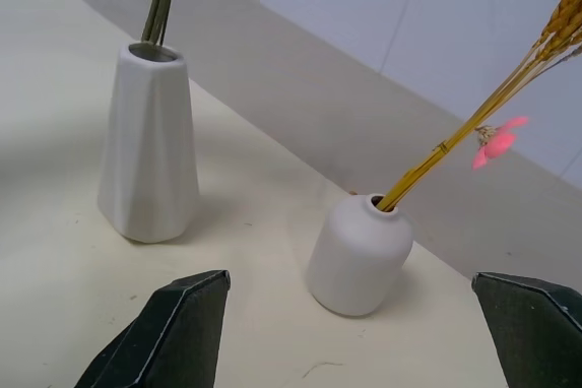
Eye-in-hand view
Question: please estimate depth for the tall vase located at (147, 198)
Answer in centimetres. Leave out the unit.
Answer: 29.7

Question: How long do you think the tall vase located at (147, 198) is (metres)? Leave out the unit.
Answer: 0.146

